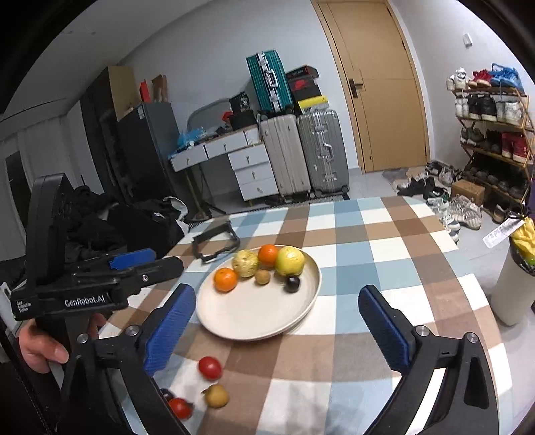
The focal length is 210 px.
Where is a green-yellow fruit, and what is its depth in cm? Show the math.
Position in the image: (290, 259)
Endpoints: (285, 275), (295, 247)
Apparent span = sqrt((295 - 285)^2 + (275 - 247)^2) = 30 px
Actual span ≈ 4.6 cm
Distance = focal length * actual span / apparent span = 210 * 4.6 / 30 = 32.2 cm
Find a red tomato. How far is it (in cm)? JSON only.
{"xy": [209, 366], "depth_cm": 19.2}
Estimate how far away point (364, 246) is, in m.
0.355
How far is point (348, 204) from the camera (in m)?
0.521
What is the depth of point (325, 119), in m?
1.476
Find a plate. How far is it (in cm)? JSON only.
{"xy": [253, 312], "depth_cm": 28.7}
